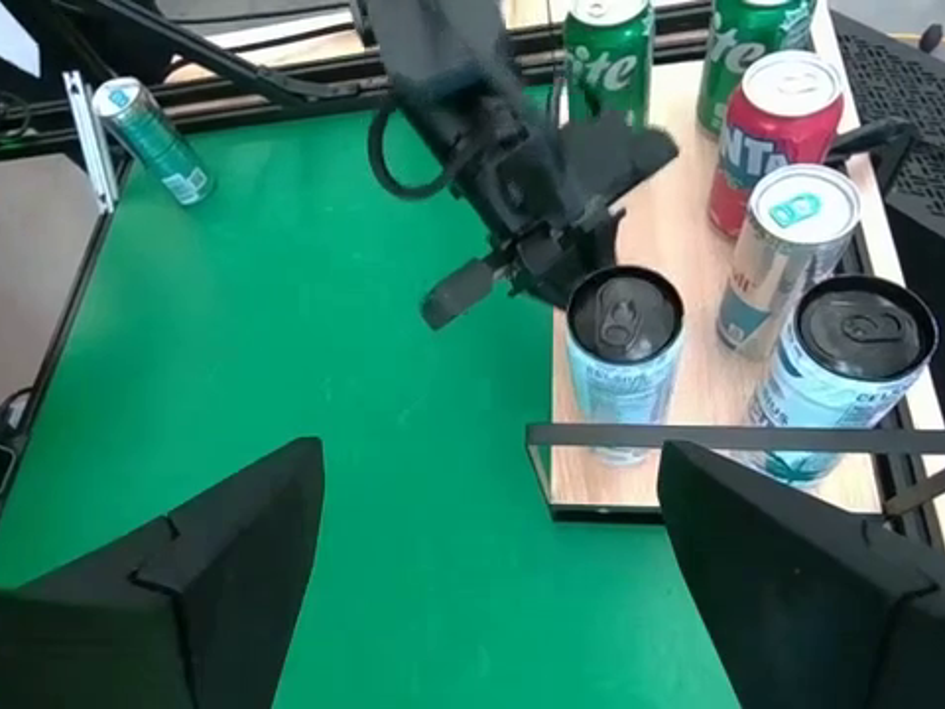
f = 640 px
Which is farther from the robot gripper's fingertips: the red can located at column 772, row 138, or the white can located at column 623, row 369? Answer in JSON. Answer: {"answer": "red can"}
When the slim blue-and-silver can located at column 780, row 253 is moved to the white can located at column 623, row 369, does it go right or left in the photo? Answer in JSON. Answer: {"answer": "left"}
